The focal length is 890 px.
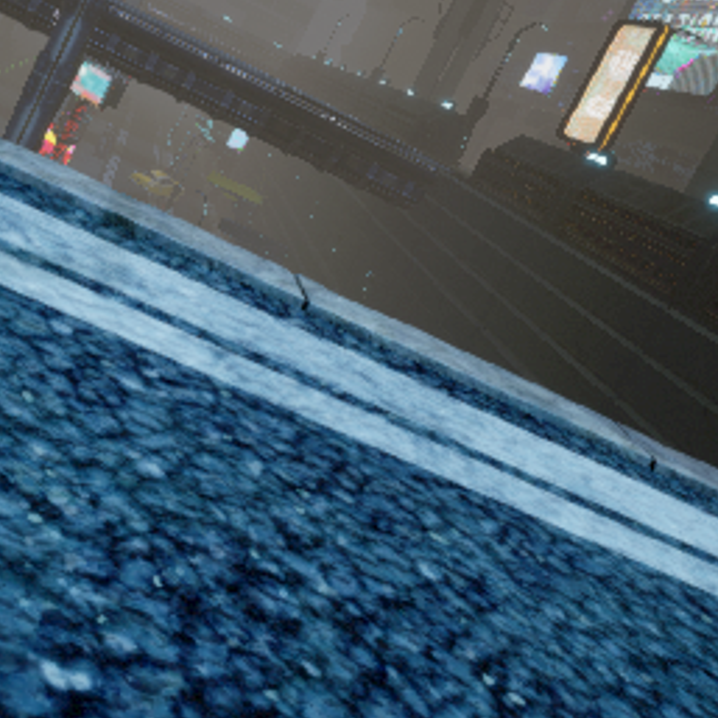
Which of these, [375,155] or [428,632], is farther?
[375,155]

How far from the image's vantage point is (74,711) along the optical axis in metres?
0.87

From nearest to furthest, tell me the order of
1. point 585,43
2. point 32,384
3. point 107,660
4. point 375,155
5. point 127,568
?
point 107,660, point 127,568, point 32,384, point 375,155, point 585,43

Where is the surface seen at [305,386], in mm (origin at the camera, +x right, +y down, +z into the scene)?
(-124, 41, 2005)

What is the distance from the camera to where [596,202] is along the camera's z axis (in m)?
21.5

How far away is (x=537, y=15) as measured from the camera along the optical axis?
6796 centimetres

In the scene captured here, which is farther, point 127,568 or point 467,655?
point 467,655

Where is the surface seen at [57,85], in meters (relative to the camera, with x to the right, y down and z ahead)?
(-9.39, -8.49, 25.84)

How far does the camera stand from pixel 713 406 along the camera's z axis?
15358mm

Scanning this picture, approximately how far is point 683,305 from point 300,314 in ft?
52.2

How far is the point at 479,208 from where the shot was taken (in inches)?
1008

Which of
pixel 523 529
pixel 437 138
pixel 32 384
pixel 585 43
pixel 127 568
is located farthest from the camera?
pixel 585 43

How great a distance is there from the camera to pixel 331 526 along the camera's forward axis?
1.48 meters

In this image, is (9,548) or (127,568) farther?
(127,568)

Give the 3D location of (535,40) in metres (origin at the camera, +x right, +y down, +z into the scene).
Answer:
(13.16, -24.11, 65.06)

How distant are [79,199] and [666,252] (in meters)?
17.7

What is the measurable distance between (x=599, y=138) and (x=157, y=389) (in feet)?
80.2

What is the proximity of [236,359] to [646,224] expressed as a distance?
18694 mm

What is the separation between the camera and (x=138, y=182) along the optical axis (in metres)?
57.9

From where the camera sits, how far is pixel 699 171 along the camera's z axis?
22.4 meters

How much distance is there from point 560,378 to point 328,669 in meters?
18.6

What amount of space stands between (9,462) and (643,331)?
1720 cm

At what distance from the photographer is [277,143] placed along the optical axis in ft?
93.5
